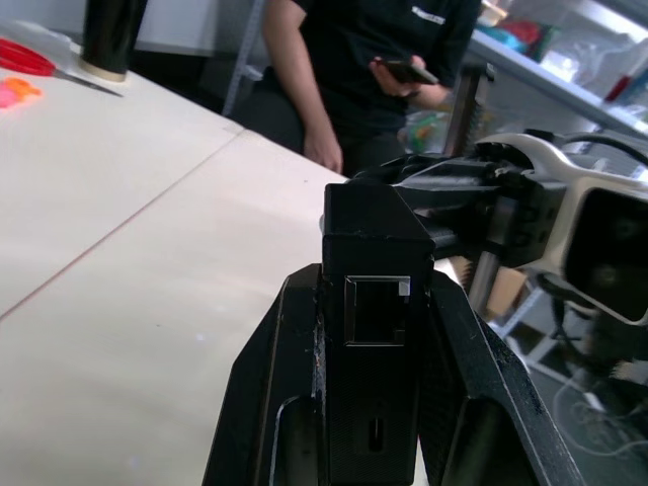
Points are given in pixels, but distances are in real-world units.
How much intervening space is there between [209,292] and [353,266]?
249 mm

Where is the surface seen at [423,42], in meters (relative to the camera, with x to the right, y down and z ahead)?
(0.242, -0.494, 0.963)

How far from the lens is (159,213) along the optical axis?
36.3 cm

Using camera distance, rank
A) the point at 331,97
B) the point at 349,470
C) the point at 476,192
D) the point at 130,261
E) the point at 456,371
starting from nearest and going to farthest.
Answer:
the point at 456,371
the point at 349,470
the point at 476,192
the point at 130,261
the point at 331,97

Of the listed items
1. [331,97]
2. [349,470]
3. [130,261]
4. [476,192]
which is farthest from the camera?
[331,97]

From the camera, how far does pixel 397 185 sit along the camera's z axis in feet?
0.41

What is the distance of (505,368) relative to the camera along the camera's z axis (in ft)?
0.22

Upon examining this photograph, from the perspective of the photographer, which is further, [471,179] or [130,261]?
[130,261]

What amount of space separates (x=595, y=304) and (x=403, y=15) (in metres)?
0.95

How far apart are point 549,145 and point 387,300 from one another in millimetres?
123

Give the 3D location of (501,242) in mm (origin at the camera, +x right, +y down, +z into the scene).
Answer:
(68, -1, 152)

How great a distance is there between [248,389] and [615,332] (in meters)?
0.15

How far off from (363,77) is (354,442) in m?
0.98

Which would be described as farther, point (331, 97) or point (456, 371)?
point (331, 97)

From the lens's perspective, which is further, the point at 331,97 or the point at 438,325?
the point at 331,97

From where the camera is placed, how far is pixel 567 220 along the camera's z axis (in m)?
0.15

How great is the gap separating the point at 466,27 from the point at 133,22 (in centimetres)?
78.1

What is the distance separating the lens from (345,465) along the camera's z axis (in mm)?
84

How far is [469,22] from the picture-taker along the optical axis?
3.185 feet

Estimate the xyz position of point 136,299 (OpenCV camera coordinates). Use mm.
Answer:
(-125, 36, 266)

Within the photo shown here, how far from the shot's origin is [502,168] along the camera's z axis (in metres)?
0.15

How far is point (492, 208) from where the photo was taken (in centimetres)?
15.2

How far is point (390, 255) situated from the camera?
7.7cm
